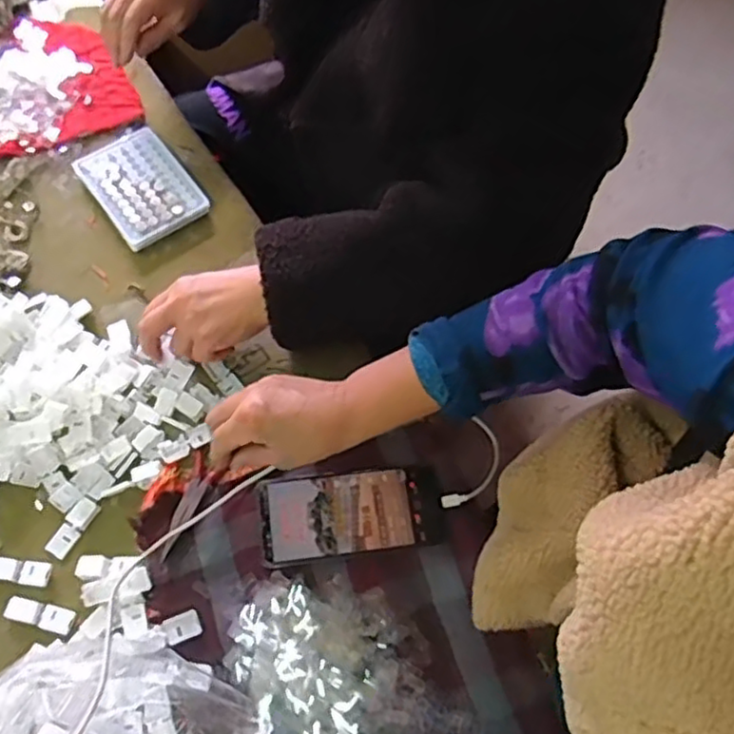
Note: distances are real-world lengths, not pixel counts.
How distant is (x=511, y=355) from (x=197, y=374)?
13.04 inches

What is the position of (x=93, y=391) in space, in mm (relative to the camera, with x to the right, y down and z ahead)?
(-246, 22, 606)

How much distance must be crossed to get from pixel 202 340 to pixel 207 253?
15.4 centimetres

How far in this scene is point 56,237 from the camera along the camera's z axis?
708mm

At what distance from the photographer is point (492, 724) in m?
0.542

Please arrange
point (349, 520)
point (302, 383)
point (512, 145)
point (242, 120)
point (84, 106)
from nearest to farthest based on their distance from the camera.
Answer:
point (302, 383), point (349, 520), point (512, 145), point (84, 106), point (242, 120)

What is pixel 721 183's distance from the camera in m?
1.443

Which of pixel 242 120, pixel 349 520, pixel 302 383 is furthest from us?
pixel 242 120

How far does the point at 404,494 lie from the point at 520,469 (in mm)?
126

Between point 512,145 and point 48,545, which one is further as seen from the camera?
point 512,145

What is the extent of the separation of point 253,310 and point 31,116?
0.391 m

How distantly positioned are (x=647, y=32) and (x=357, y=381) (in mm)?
415

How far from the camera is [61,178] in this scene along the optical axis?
737 mm

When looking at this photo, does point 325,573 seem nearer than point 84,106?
Yes

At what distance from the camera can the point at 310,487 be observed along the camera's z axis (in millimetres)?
597

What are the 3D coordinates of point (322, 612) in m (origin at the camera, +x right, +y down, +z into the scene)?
(-0.037, 0.204, 0.561)

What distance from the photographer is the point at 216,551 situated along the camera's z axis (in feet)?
1.877

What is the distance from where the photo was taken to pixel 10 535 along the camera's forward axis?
585 mm

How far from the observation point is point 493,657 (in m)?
0.564

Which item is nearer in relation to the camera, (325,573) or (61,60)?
(325,573)

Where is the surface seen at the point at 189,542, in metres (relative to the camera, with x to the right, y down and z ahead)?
(-0.151, 0.150, 0.574)

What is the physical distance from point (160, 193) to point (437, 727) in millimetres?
576

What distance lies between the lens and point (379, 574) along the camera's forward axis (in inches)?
22.72
